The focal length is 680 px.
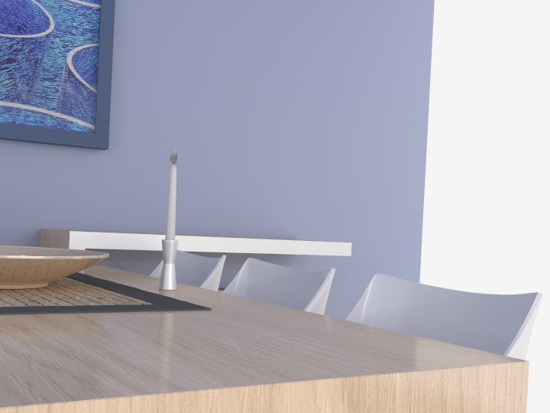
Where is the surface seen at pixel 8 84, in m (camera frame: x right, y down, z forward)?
(-1.06, -0.48, 2.71)

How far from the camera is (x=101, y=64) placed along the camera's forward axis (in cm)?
291

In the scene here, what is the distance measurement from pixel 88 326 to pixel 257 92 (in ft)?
8.22

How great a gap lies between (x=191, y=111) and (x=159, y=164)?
304 millimetres

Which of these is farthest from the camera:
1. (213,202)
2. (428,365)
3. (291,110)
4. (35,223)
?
(291,110)

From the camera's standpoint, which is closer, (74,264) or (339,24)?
(74,264)

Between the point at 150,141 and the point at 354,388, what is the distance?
2.49 metres

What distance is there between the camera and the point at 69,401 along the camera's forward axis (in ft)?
1.92

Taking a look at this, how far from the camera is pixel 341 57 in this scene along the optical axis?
368cm

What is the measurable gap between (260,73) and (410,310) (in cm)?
216

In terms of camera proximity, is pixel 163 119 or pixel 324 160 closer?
pixel 163 119

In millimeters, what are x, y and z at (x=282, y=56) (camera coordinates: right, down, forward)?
(36, -759, 3479)

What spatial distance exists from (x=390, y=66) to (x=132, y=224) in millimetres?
1754

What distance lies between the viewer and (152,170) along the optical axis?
310cm

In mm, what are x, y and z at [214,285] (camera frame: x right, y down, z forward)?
(-195, 254, 2162)

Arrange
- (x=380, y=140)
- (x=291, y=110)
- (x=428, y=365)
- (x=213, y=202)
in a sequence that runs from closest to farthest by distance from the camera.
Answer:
(x=428, y=365) → (x=213, y=202) → (x=291, y=110) → (x=380, y=140)

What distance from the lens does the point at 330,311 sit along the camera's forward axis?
363 centimetres

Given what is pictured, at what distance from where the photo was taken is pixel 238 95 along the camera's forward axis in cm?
335

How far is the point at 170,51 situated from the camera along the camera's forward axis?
3156mm

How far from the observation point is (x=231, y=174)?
3.32m

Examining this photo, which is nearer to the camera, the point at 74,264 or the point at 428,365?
the point at 428,365

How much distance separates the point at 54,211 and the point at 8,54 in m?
0.65

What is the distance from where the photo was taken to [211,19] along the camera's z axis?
3.27m
